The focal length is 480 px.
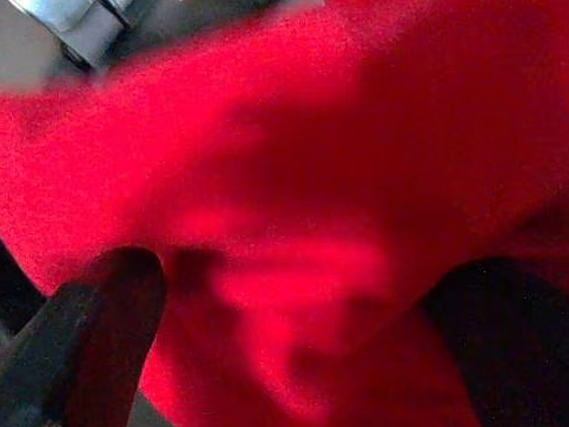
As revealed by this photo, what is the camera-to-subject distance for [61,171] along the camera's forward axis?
8.4 cm

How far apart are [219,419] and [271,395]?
0.041ft

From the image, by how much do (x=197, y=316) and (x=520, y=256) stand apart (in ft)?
0.20

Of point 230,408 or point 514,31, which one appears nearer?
point 514,31

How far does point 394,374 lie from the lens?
0.10 metres

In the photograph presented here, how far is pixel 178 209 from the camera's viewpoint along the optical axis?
85 millimetres

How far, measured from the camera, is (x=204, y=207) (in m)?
0.09

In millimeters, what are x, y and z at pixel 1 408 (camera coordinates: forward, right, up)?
(56, -34, -24)

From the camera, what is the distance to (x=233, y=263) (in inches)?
3.53

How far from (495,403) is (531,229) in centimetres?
2.9

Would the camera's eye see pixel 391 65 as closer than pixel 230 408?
Yes

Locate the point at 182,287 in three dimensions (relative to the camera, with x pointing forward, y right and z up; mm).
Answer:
(96, -21, -15)

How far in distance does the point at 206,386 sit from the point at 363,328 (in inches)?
1.46

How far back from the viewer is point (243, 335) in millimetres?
100

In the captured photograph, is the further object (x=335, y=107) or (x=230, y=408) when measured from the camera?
(x=230, y=408)

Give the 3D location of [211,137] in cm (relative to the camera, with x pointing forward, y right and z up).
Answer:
(8.0, -1.2, 1.3)

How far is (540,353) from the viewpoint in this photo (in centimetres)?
7.0

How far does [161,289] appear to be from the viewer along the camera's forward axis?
3.66 inches

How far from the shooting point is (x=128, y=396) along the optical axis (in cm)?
8.5

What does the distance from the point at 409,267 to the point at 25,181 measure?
69mm
